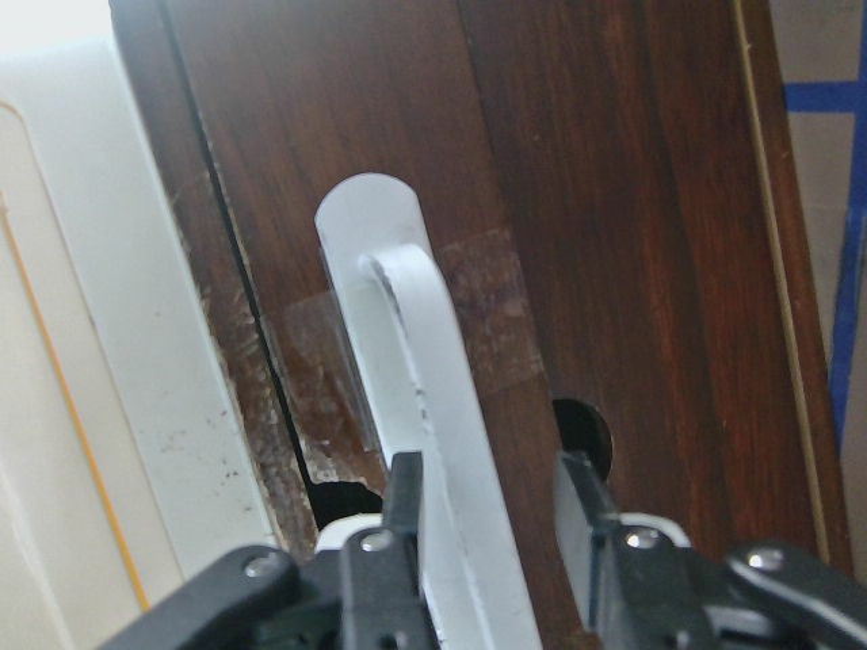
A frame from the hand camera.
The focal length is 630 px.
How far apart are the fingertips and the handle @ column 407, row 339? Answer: roughly 0.040 m
